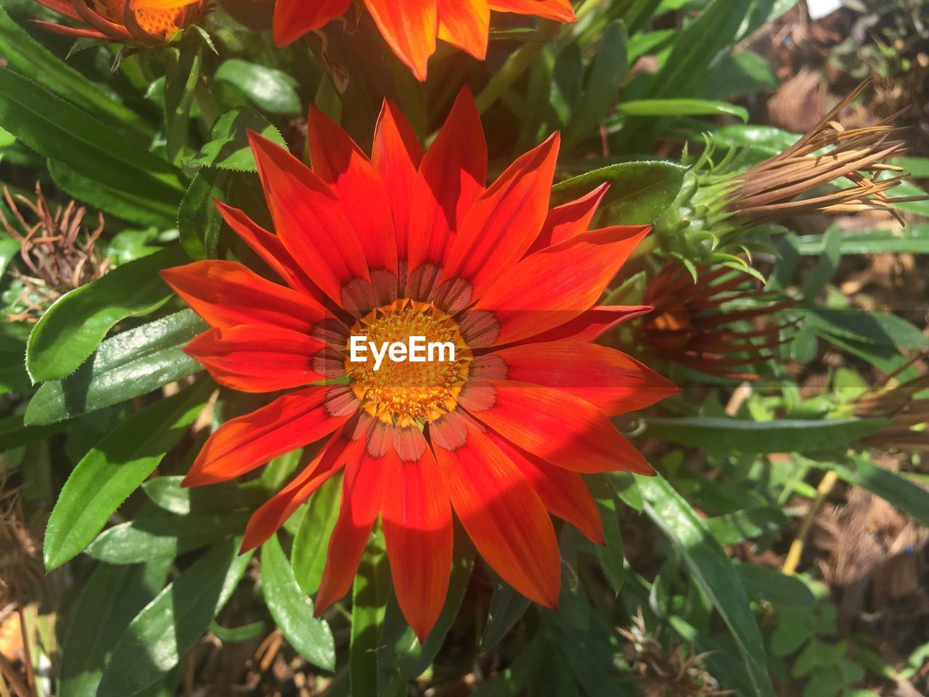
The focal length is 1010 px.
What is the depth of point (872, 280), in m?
0.26
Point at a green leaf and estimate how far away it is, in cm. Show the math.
Position in the image: (763, 433)
Edge pixels: (647, 433), (889, 422)
Size in pixels = sqrt((889 - 647)^2 + (433 - 422)^2) = 242 px
Physical size ≈ 4.1 cm
Depth = focal length * physical size / size in pixels = 1010 * 4.1 / 242 = 17.1 cm
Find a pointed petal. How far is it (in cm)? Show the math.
Position in the image: (419, 539)
Edge pixels: (415, 430), (424, 640)
Size in pixels = sqrt((424 - 415)^2 + (640 - 430)^2) = 210 px
Physical size ≈ 2.8 cm
Depth = focal length * physical size / size in pixels = 1010 * 2.8 / 210 = 13.5 cm
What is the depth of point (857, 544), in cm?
23.9
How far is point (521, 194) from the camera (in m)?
0.13
